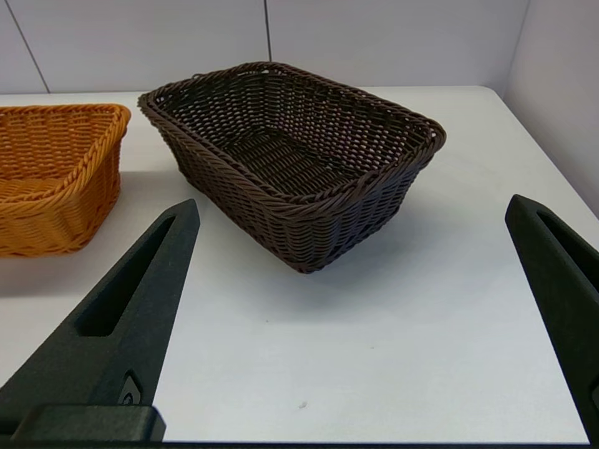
In this image, the depth of the point at (501, 345) is roughly 0.294 metres.
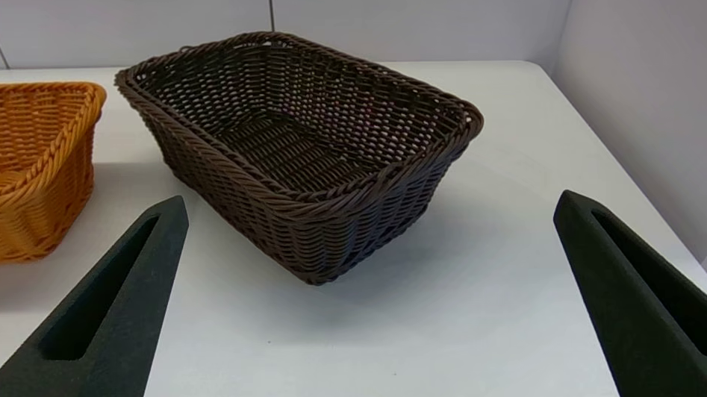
In this image, the depth of the point at (169, 164) is roughly 0.474 metres.
